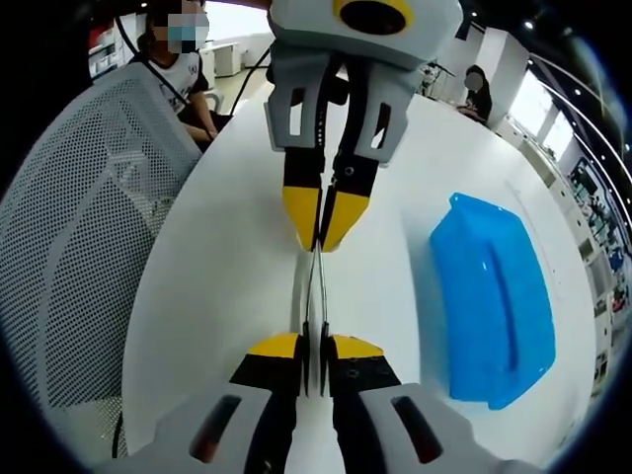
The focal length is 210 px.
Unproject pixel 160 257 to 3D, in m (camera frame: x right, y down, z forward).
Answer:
(-0.130, 0.014, 0.136)

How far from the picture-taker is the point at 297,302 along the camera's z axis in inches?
5.33

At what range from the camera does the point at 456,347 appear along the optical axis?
4.56 inches

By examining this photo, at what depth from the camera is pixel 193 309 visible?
12.0 cm

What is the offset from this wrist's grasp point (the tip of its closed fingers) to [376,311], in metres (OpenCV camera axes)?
(0.037, -0.012, 0.013)

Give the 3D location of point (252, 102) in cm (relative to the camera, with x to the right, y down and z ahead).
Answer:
(-12.3, -25.6, 31.0)

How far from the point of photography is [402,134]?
10.0 centimetres

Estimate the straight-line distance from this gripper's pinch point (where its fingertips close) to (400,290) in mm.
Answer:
68

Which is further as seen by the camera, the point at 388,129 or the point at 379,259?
the point at 379,259

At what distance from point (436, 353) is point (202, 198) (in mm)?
240

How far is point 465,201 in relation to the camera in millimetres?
143

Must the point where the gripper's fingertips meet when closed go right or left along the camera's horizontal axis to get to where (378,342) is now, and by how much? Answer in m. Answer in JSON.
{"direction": "right", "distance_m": 0.037}

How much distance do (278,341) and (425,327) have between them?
0.110 metres

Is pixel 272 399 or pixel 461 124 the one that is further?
pixel 461 124

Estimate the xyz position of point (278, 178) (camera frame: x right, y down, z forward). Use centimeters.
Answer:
(-3.9, -6.2, 19.8)

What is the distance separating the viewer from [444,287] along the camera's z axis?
0.486 feet

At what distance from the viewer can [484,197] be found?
0.806 ft

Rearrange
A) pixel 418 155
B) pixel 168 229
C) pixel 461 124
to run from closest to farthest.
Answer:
pixel 168 229 → pixel 418 155 → pixel 461 124

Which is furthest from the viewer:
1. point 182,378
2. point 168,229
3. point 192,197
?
point 192,197

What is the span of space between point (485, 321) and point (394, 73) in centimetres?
15.5

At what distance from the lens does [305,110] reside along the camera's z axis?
0.094 meters

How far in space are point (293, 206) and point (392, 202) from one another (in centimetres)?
12.2

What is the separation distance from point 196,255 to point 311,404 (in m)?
0.135

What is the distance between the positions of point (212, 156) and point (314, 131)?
170 mm

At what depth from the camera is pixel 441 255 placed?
0.158m

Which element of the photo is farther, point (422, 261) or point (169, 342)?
point (422, 261)

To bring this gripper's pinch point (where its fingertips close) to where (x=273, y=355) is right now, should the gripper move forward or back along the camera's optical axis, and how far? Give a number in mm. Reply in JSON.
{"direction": "back", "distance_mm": 46}
